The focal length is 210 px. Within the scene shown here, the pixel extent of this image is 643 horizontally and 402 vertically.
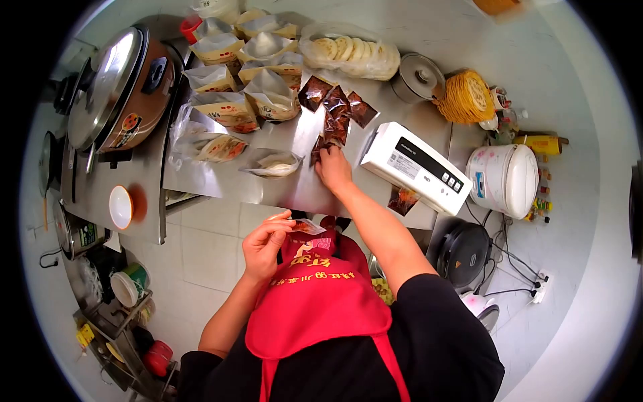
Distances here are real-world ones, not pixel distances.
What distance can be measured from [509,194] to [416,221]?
40.7 cm

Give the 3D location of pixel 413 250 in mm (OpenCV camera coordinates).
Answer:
(143, 69, 340)

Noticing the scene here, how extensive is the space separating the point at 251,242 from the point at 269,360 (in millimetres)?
199

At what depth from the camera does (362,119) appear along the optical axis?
592 mm

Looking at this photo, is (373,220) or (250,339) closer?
(250,339)

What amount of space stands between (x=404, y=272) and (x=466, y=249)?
0.575 m

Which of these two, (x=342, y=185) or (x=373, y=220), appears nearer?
(x=373, y=220)

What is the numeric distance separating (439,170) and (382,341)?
53.2 centimetres

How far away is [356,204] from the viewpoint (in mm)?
465

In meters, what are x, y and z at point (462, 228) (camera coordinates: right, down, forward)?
(0.499, 0.062, 0.680)

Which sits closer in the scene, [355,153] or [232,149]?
[232,149]

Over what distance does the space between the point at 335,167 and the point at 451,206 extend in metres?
0.430

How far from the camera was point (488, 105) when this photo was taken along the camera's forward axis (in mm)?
483

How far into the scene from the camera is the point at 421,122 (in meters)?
0.698

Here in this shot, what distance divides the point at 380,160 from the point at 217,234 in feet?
4.125

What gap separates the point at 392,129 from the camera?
51.2cm

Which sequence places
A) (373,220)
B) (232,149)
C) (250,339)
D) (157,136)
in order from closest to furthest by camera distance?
(250,339)
(373,220)
(232,149)
(157,136)

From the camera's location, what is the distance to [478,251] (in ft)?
2.316

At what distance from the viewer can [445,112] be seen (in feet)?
1.894

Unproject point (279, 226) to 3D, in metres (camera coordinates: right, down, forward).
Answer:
(-0.090, 0.025, 0.341)

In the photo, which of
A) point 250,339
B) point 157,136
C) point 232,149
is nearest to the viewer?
point 250,339

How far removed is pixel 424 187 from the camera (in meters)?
0.587

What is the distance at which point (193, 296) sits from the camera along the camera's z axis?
1473 millimetres
